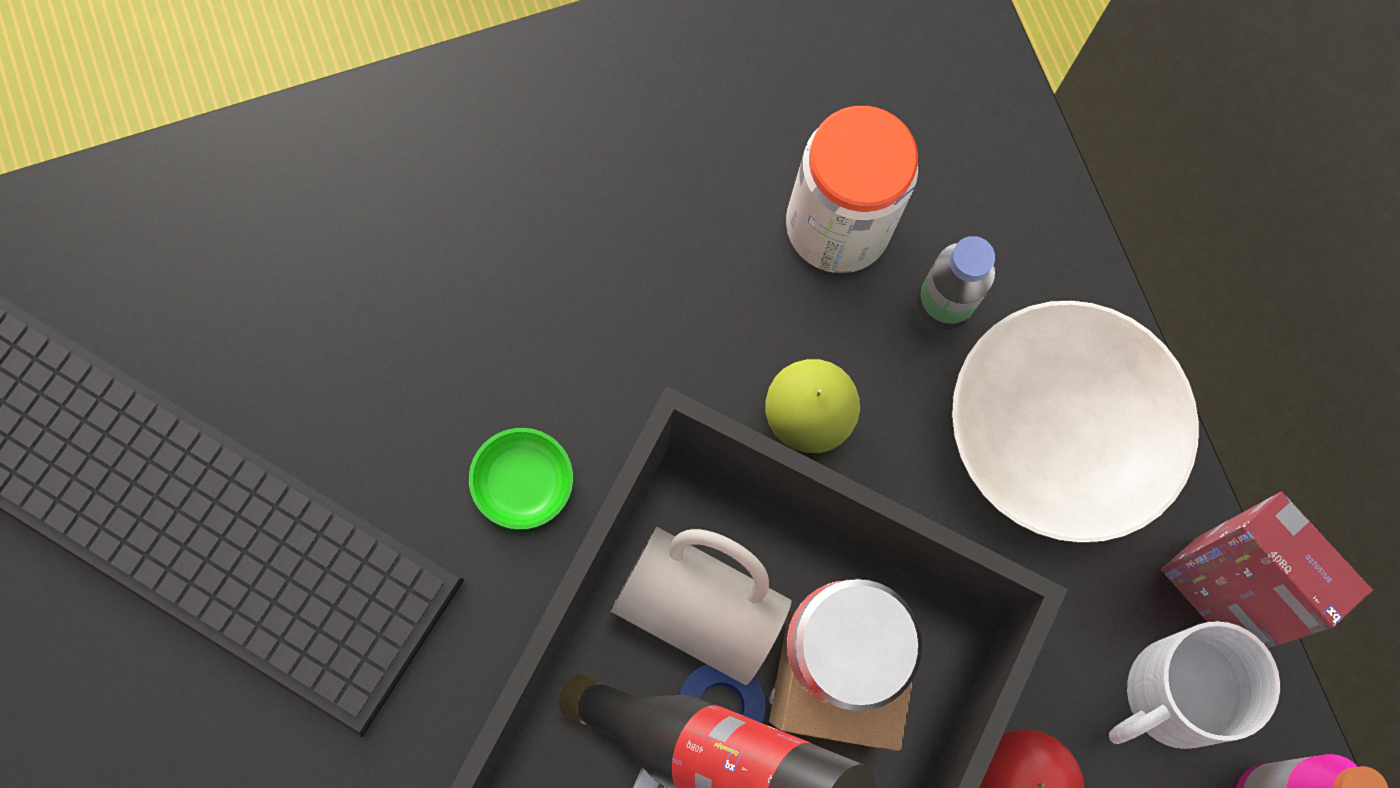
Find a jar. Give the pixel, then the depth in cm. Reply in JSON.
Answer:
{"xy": [851, 188], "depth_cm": 117.9}

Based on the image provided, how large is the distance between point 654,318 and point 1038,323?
288 millimetres

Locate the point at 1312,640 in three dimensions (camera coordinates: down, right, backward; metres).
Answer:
(0.265, 0.659, -1.831)

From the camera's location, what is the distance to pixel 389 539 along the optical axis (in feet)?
3.998

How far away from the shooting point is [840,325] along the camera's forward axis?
1.297 meters

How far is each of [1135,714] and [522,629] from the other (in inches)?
17.36

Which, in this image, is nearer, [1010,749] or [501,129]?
[1010,749]

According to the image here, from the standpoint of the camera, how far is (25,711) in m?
1.185

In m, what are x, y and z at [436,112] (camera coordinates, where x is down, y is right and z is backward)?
(-0.219, -0.205, -1.324)

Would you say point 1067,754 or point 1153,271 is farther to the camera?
point 1153,271

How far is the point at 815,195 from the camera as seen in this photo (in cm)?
119.7

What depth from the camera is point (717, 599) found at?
115.0cm

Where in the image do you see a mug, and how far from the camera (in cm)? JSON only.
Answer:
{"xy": [704, 601], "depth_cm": 114.8}

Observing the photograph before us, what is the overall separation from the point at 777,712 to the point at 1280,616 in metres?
0.344

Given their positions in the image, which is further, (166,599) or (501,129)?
(501,129)

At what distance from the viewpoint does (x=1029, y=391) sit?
128.7cm

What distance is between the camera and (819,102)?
4.414 feet

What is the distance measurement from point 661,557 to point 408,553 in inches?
7.60

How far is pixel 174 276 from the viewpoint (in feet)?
4.185
